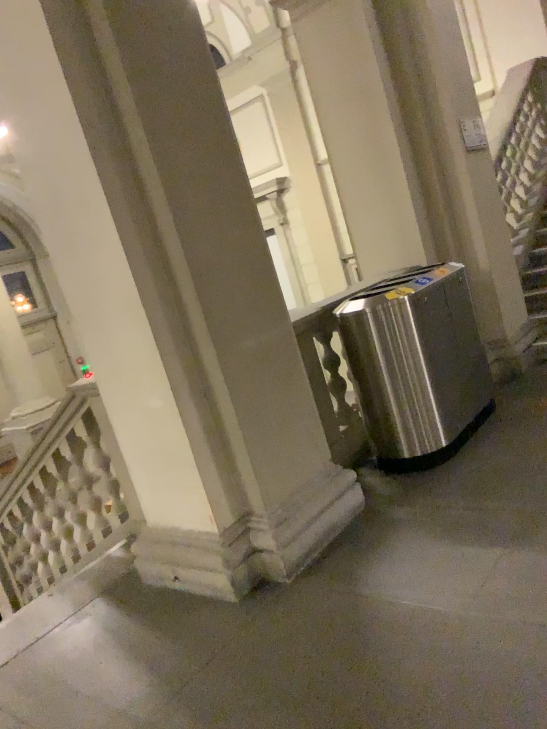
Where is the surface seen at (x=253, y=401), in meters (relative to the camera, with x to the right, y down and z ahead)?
(-0.09, 0.21, 2.81)

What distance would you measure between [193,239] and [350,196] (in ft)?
8.07

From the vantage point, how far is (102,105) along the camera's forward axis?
251cm

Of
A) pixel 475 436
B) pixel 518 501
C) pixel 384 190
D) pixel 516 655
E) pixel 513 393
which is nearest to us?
pixel 516 655

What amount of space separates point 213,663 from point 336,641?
0.47 metres

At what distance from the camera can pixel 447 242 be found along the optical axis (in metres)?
4.62

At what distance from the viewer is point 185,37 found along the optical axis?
8.96 ft

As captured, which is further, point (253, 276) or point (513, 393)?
point (513, 393)

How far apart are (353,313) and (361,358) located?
0.89 feet

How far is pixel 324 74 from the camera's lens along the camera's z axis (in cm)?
455

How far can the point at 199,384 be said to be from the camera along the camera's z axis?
2734 millimetres

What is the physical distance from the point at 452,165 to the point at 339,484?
107 inches

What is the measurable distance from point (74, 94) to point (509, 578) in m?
2.54

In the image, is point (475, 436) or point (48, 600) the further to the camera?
point (475, 436)

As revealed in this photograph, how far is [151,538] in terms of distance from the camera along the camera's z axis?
10.1ft

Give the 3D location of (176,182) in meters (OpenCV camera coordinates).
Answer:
(-0.41, -0.74, 2.59)

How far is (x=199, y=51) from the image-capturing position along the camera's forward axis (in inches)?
111

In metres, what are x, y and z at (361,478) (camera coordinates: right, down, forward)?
(0.52, 0.70, 3.51)

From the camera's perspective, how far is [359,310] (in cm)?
330

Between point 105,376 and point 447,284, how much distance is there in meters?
2.05

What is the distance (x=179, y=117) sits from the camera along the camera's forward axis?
2.64 meters

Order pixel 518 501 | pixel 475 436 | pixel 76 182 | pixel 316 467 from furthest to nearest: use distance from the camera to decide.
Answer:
pixel 475 436, pixel 316 467, pixel 518 501, pixel 76 182

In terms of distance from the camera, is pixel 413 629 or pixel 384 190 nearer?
pixel 413 629
